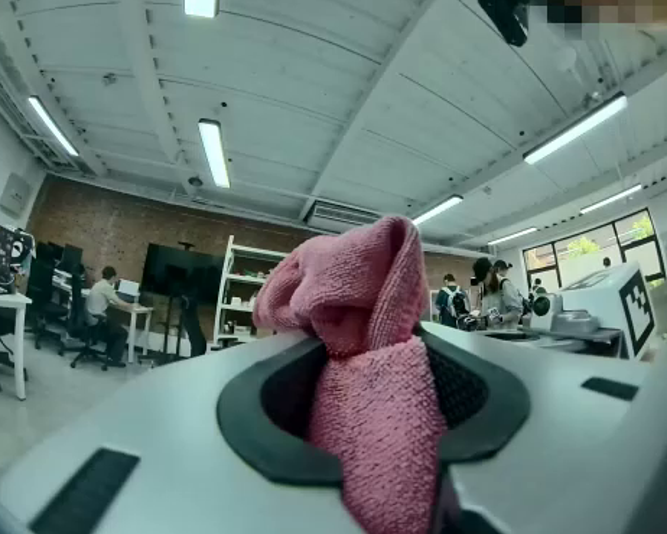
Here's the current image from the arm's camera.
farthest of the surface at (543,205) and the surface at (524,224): the surface at (524,224)
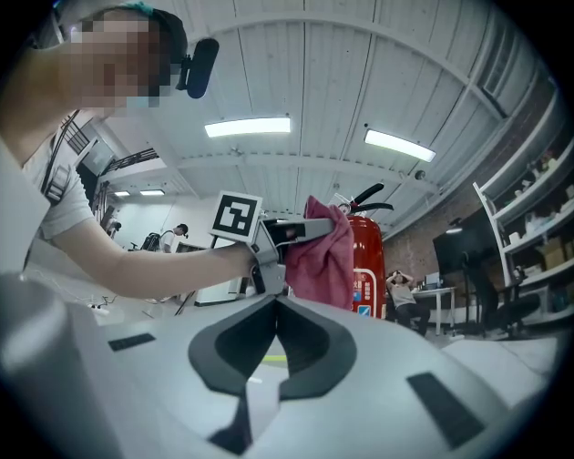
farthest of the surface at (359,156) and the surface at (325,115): the surface at (359,156)
